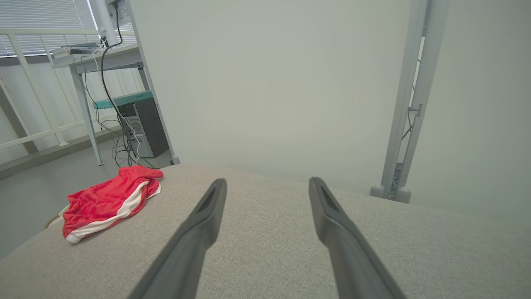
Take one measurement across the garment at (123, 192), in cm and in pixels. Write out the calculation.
True size: about 23.7 cm
Endpoints: (62, 226), (162, 172)
Apparent size = sqrt((162 - 62)^2 + (226 - 172)^2) = 114 px
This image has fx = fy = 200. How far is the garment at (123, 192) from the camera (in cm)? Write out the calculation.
Distance from the camera = focal length * true size / apparent size = 200 * 23.7 / 114 = 41.6 cm
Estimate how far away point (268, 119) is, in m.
0.75
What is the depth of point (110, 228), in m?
0.39
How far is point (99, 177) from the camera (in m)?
1.53
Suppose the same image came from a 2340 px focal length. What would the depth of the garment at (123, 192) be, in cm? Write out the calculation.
Distance from the camera = focal length * true size / apparent size = 2340 * 23.7 / 114 = 486.5 cm
